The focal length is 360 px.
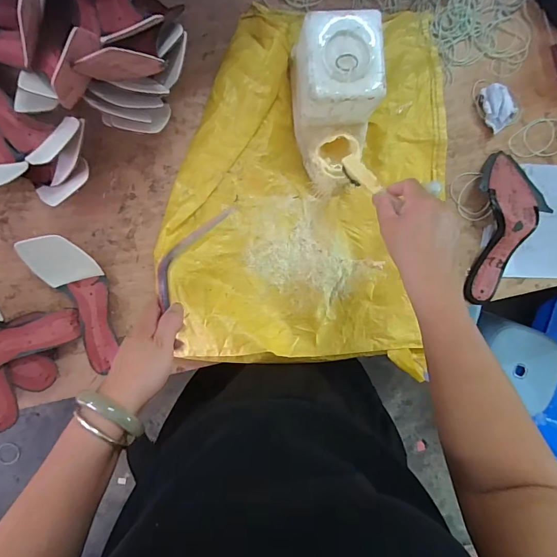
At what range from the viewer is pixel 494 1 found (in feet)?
1.99

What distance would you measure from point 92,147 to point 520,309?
4.499ft

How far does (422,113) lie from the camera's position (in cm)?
57.4

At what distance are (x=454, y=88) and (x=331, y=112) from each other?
0.830 ft

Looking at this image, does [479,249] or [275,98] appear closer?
[275,98]

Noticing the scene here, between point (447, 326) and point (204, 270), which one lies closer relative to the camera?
point (447, 326)

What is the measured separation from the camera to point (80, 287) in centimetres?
55.5

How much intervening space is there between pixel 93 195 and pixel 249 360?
0.36 m

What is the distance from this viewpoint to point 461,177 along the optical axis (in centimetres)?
60.6

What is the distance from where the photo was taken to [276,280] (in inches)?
22.70

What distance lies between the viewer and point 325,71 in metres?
0.47

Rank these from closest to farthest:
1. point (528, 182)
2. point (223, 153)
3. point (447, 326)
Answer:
1. point (447, 326)
2. point (223, 153)
3. point (528, 182)

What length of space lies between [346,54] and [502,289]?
1.483 ft

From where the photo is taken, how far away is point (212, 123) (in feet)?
1.77

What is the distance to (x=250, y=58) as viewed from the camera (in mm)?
526

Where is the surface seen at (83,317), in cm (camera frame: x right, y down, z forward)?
(-30.2, 6.0, 54.6)

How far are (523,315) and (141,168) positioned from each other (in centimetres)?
131.3

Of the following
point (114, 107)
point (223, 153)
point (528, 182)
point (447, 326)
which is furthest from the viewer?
point (528, 182)

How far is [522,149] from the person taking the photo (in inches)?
24.35

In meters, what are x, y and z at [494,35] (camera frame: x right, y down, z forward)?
(0.359, -0.404, 0.606)

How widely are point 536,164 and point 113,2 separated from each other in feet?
2.33

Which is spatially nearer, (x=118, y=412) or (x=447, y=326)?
(x=118, y=412)

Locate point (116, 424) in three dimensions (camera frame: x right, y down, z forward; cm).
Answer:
(-14.8, 13.4, 32.3)
